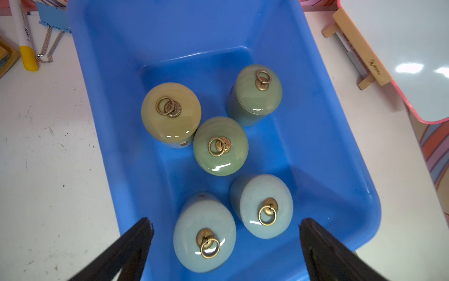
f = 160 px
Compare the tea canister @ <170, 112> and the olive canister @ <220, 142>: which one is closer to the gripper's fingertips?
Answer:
the olive canister
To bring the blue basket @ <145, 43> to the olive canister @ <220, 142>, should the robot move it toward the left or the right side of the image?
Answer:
right
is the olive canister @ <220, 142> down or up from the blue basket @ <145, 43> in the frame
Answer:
down
